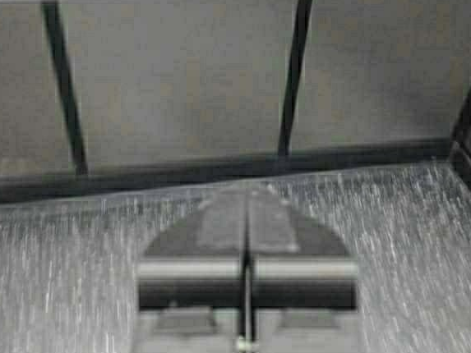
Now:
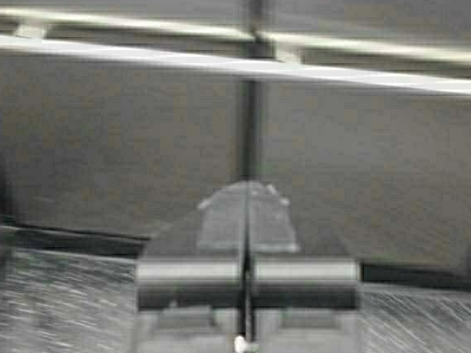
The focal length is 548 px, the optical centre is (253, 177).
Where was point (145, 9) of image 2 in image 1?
out of view
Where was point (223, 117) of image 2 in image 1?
[22, 64]
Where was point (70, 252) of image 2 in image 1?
out of view
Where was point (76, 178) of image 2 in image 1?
out of view
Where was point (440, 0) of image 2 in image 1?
out of view
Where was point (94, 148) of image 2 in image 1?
out of view
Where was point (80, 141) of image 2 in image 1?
out of view
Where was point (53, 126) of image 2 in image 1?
out of view
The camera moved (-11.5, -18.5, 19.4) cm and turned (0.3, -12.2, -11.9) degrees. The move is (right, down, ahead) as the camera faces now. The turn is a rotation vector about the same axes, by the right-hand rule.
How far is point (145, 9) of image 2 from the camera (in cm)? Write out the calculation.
Same point in image 1: out of view, so can't triangulate
Depth ≈ 86.0 cm
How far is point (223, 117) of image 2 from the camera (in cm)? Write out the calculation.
Same point in image 1: (22, 64)
Lens distortion: small
Corrected for the turn = (22, 64) rotated by (-0.3, 12.2, 11.9) degrees = (175, 43)
Shift in y = 43 − 117 = -74 px
Pixels from centre = 43 − 177 = -134 px
Depth = (focal length × move down − pixels from centre × move ahead) ÷ shift = (548 × (-18.5) − (-134) × 19.4) ÷ (-74) = (-10138 − (-2599.6)) ÷ (-74) = -7538.4 ÷ (-74) = 101.9 cm
